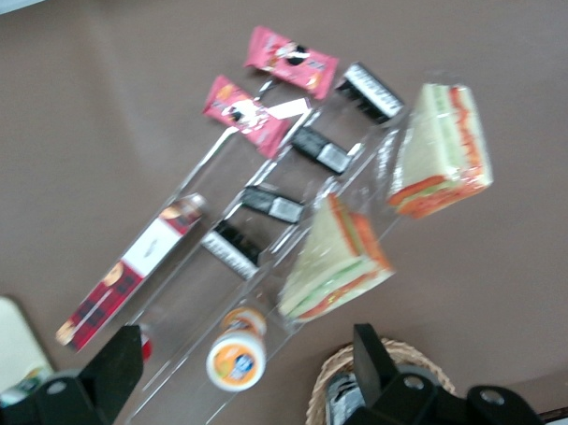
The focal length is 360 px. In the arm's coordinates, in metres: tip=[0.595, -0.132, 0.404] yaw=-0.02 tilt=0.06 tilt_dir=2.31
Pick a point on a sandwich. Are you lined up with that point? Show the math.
Sandwich: pixel (443, 163)
Spot straight below the gripper: (279, 215)
Offset right in the picture ≈ 0.154 m
Offset up in the picture ≈ 0.071 m
Picture right, in the arm's axes = (cos(yaw), sin(yaw)) = (cos(-0.02), sin(-0.02)) = (1.000, -0.020)
Picture up, in the arm's axes = (-sin(yaw), cos(yaw)) = (0.020, 1.000)
Move = offset right × picture right + offset up × picture up = 0.154 × (1.000, -0.020) + 0.071 × (0.020, 1.000) = (0.155, 0.068) m
New position = tip + move = (0.595, -0.132) + (0.155, 0.068) = (0.750, -0.064) m
Length of the move = √(0.155² + 0.068²) = 0.169 m
Lined up (within 0.02 m)? 0.169 ≥ 0.02, so no
